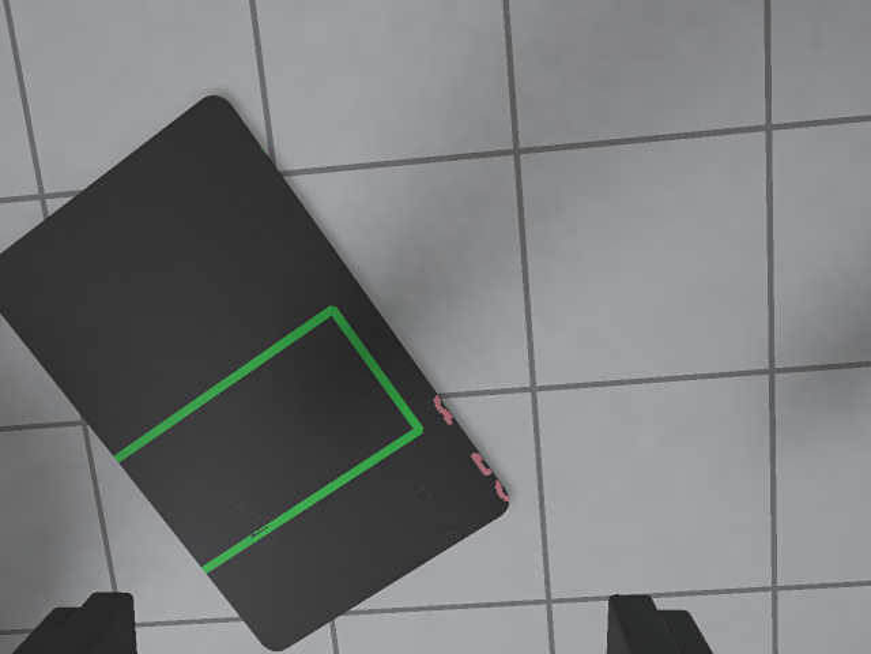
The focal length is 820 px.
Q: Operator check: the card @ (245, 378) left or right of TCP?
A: left
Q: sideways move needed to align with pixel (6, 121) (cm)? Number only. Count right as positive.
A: -6.2
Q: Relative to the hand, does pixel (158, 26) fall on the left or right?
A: left
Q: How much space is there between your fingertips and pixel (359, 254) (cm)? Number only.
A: 6.0
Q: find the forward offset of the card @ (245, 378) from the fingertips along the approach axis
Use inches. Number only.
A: 1.2
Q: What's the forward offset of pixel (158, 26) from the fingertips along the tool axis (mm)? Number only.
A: 30
